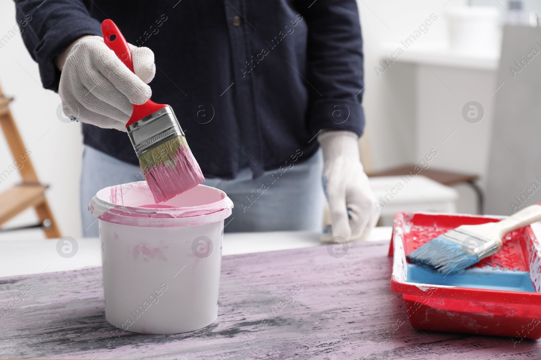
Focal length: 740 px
How far should the jaws open to grab the paint brush with red handle at (155, 135), in mm? Answer: The paint brush with red handle at (155, 135) is approximately 58 mm in width.
Can you tell me which is farther away, the white knit glove at (347, 188) or the red brush handle at (125, 59)? Answer: Of the white knit glove at (347, 188) and the red brush handle at (125, 59), the one sitting further away is the white knit glove.
Camera distance of the light blue jeans at (247, 195), in mm? Answer: The light blue jeans at (247, 195) is at a depth of 1254 mm.
Exceeds 80 mm in width: the white paint bucket at (160, 257)? Answer: yes
Quick check: how far is the red brush handle at (125, 59) from the white paint bucket at (160, 257), in mm? Answer: As the crow flies, the red brush handle at (125, 59) to the white paint bucket at (160, 257) is 243 mm.
